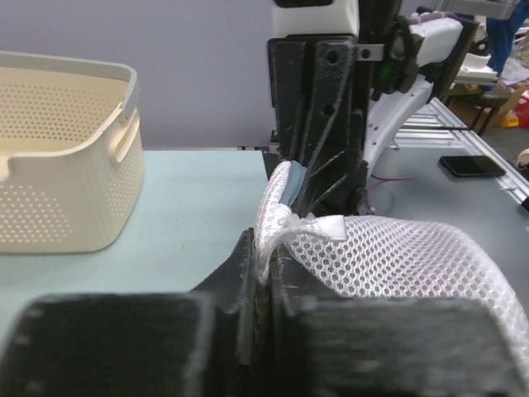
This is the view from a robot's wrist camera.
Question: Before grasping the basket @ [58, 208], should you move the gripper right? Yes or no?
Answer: no

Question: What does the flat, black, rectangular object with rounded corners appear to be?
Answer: A smartphone

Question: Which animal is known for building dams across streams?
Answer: The beaver

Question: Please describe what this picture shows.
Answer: The picture shows a robot gripper in the foreground near white mesh fabric, with another robot arm, a cream basket and a dark phone-like object on a pale table.

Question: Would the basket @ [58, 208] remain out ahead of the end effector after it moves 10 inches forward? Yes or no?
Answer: no

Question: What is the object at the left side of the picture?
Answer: It is a cream-coloured basket with small holes in its sides.

